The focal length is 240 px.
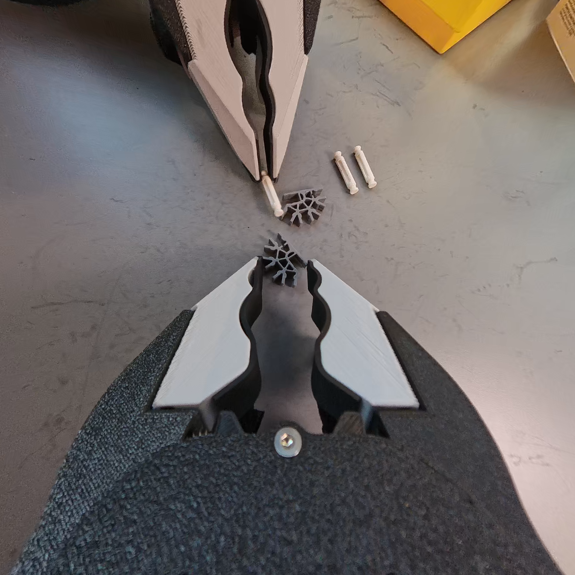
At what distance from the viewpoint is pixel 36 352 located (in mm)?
127

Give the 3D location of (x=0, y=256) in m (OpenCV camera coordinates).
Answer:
(-0.160, -0.017, 0.134)

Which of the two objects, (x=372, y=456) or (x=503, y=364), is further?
(x=503, y=364)

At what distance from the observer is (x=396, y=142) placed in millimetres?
193

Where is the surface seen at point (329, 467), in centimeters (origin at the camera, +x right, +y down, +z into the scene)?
(0.8, 3.6, 4.8)

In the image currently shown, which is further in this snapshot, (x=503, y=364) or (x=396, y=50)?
(x=396, y=50)

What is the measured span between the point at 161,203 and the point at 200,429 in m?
0.142

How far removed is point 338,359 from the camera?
0.247 feet

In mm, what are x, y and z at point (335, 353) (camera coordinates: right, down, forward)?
(15, 21, 77)

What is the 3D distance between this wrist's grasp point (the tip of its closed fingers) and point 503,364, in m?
0.160

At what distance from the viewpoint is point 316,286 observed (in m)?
0.117

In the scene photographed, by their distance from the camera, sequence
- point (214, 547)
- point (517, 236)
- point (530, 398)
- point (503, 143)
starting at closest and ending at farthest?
point (214, 547) < point (530, 398) < point (517, 236) < point (503, 143)

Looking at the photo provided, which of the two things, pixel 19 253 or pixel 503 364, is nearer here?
pixel 19 253

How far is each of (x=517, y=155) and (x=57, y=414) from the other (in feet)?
1.220

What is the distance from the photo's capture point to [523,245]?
0.614ft

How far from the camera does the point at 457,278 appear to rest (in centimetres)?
17.3

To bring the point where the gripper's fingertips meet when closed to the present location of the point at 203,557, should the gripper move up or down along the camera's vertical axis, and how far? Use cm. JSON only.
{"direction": "down", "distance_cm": 5.7}

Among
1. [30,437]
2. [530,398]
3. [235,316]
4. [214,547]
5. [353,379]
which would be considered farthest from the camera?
[530,398]

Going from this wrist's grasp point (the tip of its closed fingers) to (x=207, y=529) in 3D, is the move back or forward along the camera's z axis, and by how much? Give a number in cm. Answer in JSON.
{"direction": "back", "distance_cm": 11.2}

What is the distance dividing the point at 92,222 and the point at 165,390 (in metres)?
0.135

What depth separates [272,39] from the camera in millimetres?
123

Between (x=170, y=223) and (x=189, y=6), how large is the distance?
10.1 cm

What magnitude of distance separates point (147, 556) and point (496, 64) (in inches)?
15.39

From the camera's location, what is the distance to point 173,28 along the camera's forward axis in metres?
0.111

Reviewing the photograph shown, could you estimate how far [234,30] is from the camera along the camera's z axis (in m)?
0.157

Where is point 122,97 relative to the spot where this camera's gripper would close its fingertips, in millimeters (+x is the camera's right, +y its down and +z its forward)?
(-115, -117, 15)

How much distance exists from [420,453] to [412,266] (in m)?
0.140
